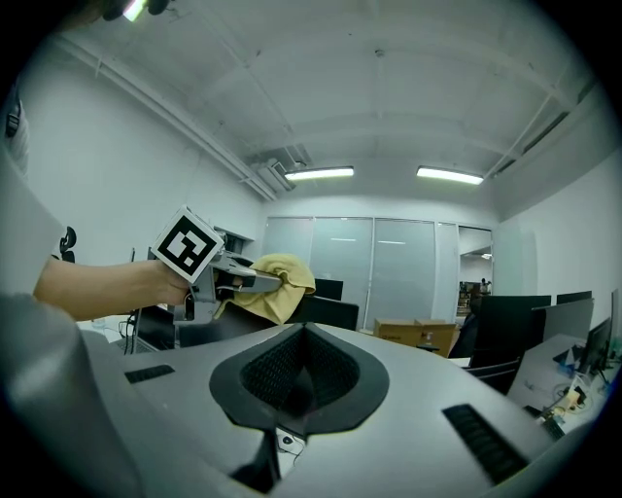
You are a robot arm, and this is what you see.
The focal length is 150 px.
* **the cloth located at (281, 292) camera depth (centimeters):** 25
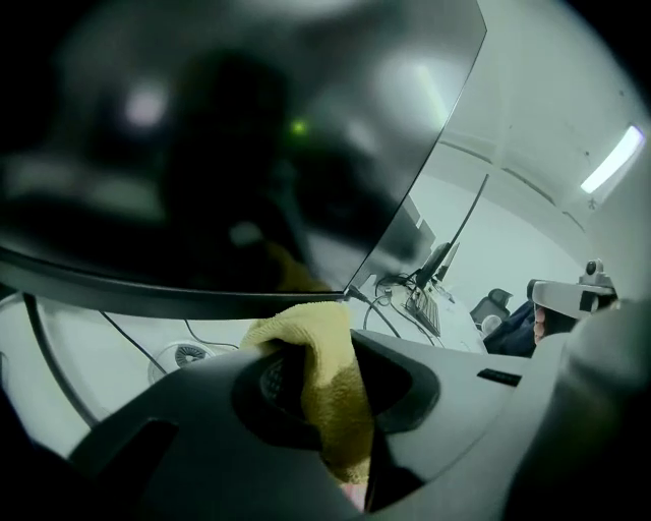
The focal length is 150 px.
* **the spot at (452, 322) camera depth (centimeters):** 63
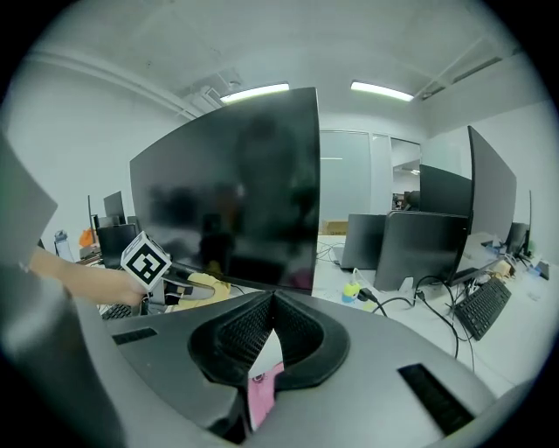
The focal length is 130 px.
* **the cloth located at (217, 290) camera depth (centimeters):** 28
